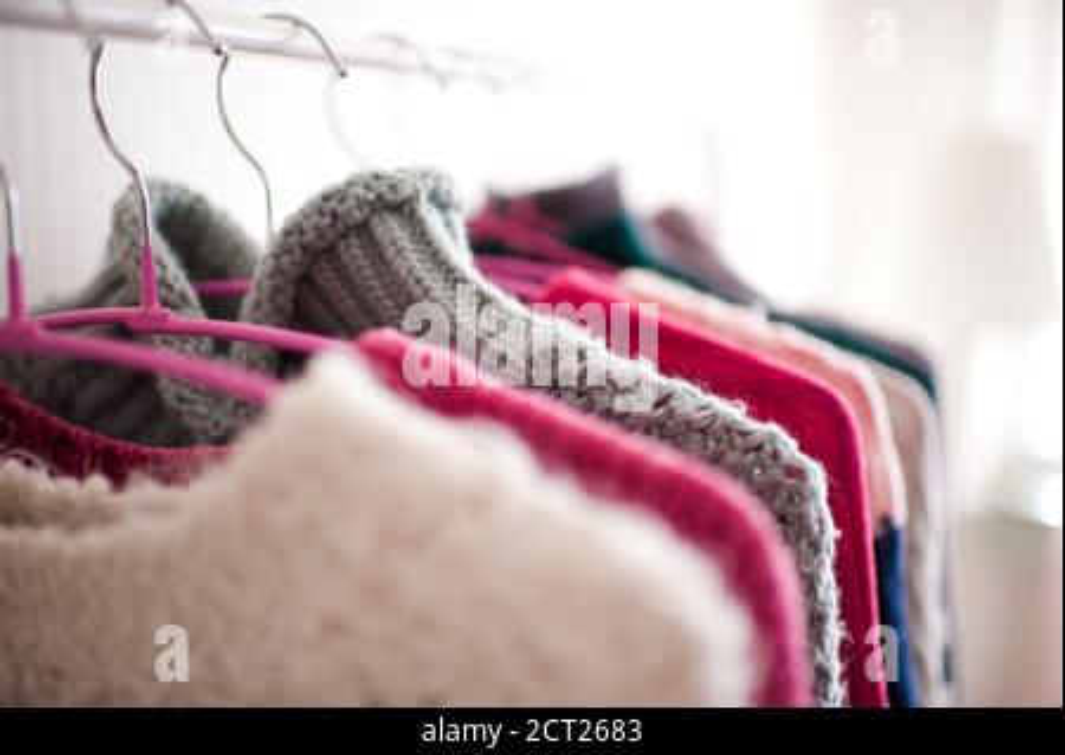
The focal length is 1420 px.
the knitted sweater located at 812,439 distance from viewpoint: 678 mm
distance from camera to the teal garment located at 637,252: 984 mm
